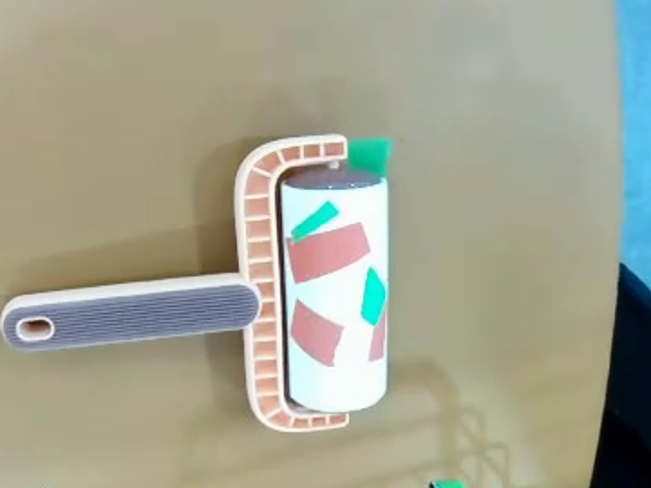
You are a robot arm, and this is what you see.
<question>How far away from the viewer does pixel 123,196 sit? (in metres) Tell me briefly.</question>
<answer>The camera is 0.277 meters from pixel 123,196.</answer>
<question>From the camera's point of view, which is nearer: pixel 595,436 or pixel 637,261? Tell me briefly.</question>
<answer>Pixel 595,436 is closer to the camera.</answer>
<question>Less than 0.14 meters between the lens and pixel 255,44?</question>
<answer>No.</answer>
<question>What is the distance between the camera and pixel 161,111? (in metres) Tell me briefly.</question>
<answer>0.275 meters.</answer>
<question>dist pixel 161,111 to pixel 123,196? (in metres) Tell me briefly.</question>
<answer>Roughly 0.041 meters in a straight line.</answer>
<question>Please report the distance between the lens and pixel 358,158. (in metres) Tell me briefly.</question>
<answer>That's 0.300 meters.</answer>
